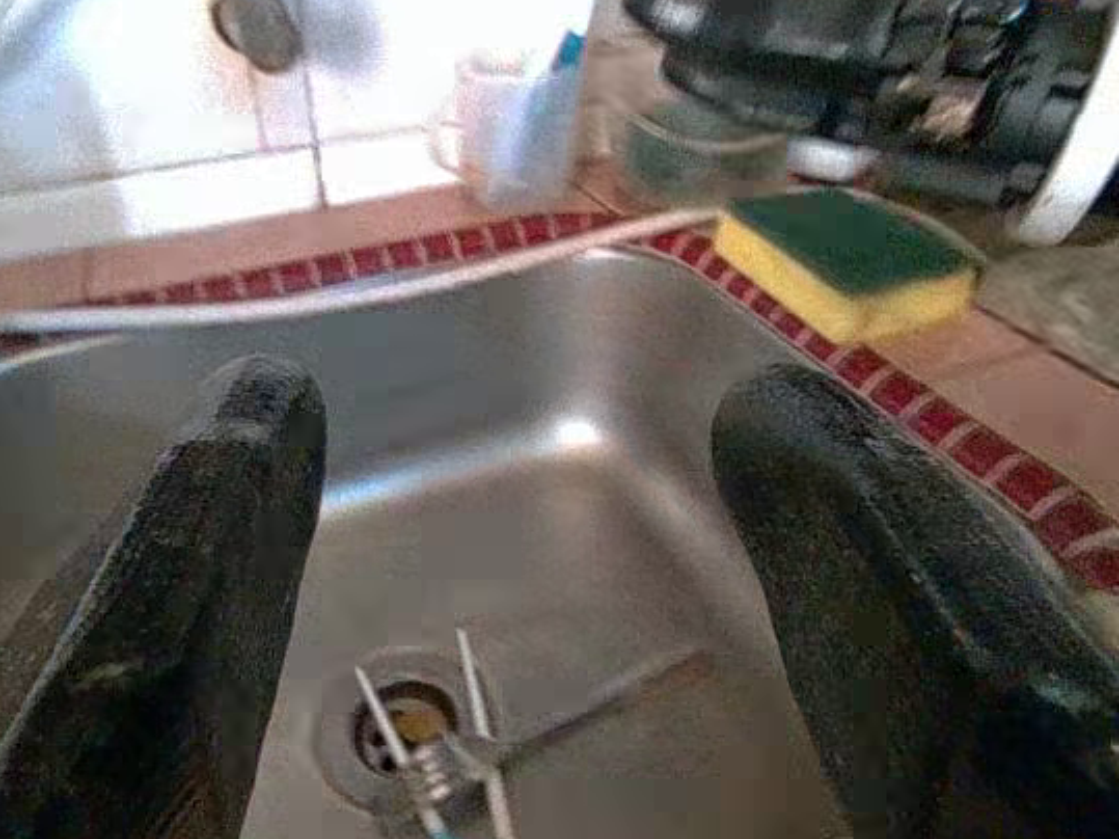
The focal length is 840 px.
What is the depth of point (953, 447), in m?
0.307
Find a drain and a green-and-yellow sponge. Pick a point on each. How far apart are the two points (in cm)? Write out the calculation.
Drain: at (405, 723), depth ≈ 39.2 cm
Green-and-yellow sponge: at (850, 256), depth ≈ 37.0 cm
Difference in the image plane ≈ 29.5 cm
Depth difference = 39.2 - 37.0 = 2.2 cm
Distance = sqrt(difference in the image plane^2 + depth difference^2) = sqrt(29.5^2 + 2.2^2) = 29.6 cm
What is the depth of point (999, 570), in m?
0.064
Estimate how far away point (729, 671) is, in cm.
40.0
